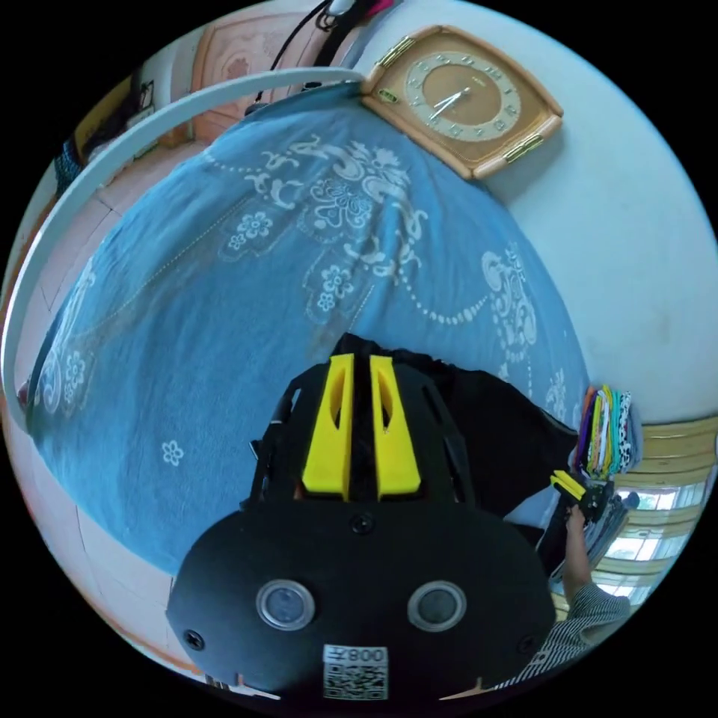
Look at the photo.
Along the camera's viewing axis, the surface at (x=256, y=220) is 27.5 centimetres out.
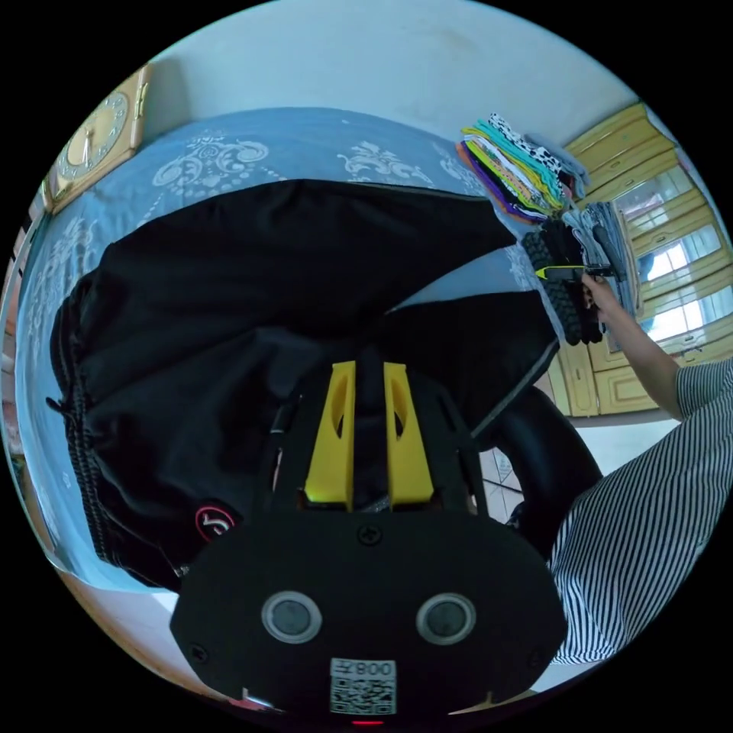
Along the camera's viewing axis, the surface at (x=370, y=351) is 37.5 centimetres out.
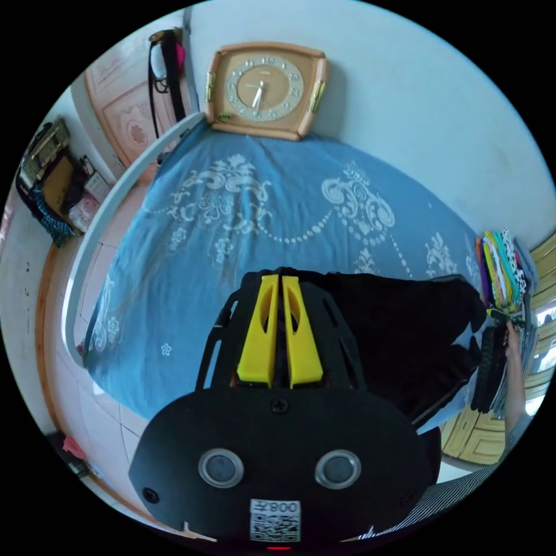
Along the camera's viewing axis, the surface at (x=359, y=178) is 65.5 centimetres out.
